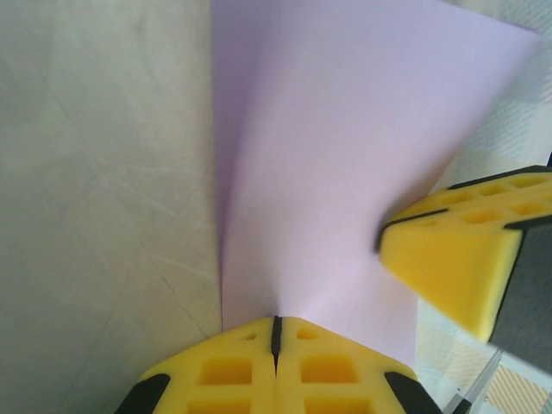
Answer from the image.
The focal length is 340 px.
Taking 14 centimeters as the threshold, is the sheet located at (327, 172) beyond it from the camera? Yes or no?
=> no
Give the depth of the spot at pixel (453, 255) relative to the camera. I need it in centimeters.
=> 9.5 centimeters
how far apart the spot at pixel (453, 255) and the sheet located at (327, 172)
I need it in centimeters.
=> 4.7 centimeters
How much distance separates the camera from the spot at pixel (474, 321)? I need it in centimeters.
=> 9.3 centimeters
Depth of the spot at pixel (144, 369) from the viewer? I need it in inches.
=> 2.4 inches
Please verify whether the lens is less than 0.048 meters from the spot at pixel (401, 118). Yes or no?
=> no
